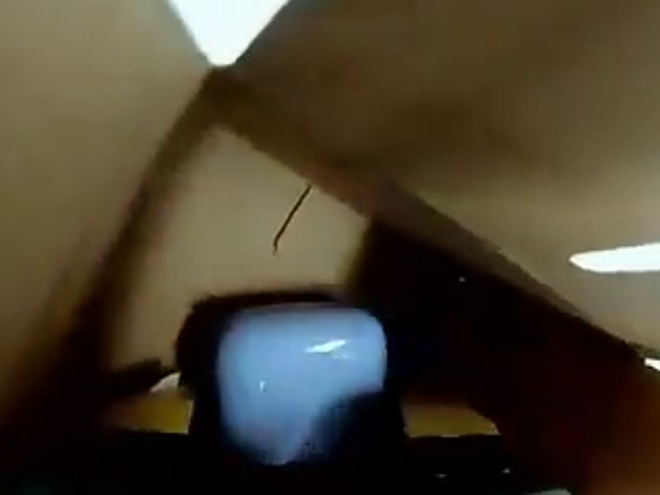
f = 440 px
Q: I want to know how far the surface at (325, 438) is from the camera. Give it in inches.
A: 4.0
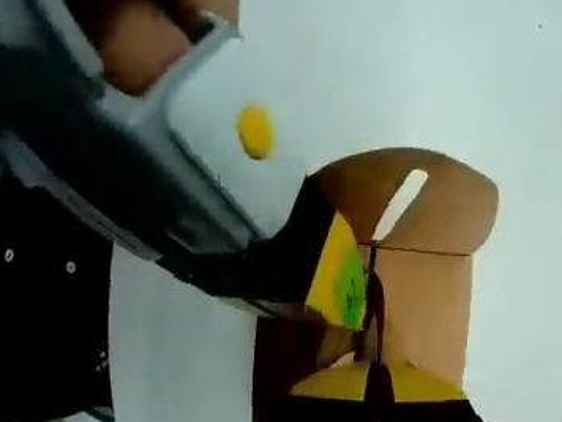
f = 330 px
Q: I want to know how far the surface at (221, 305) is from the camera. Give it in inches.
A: 9.3
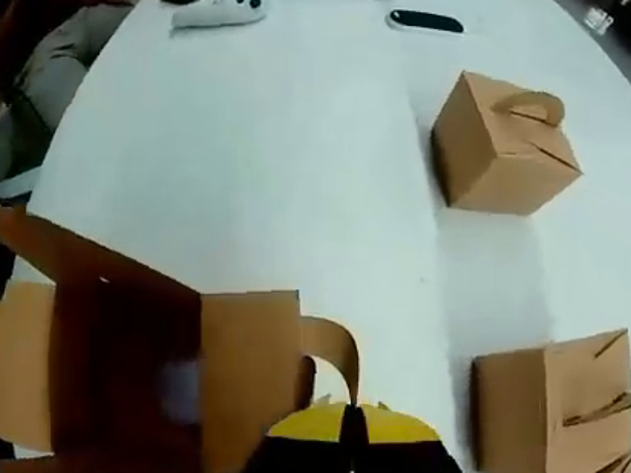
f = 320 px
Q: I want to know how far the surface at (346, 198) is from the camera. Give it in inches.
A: 10.3
